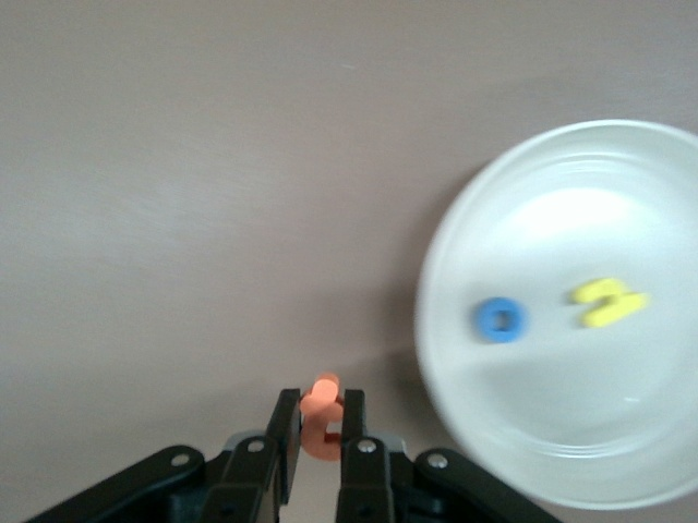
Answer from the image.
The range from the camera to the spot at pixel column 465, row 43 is 23.1 cm.
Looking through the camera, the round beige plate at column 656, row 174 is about 22.3 cm away.
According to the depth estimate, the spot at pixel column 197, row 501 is 10.5 cm from the camera.
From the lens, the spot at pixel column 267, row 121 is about 22.9 cm away.
